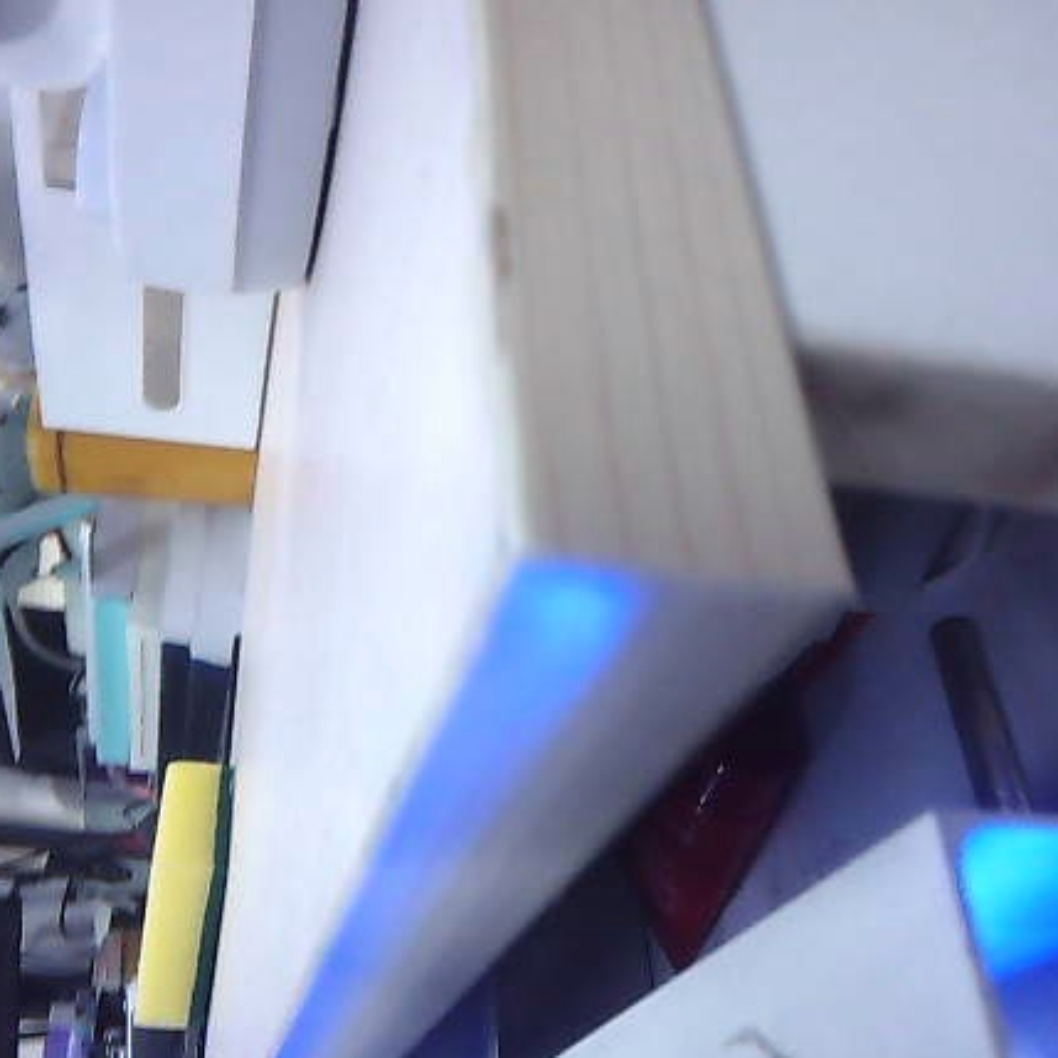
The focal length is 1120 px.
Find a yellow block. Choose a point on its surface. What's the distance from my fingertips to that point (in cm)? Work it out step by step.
Where the fingertips would meet: pixel (390, 1025), depth ≈ 9.6 cm
Yellow block: pixel (188, 815), depth ≈ 50.3 cm
Forward = object depth − fingertip depth = 50.3 − 9.6 = 40.7 cm
Right of the fingertips ≈ -12.8 cm
Down from the fingertips ≈ 6.4 cm
Straight-line distance = √(forward² + right² + down²) = √(40.7² + (-12.8)² + 6.4²) = 43.1 cm
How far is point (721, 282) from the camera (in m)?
0.09
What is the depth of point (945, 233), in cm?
10.1
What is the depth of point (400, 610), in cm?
10.7
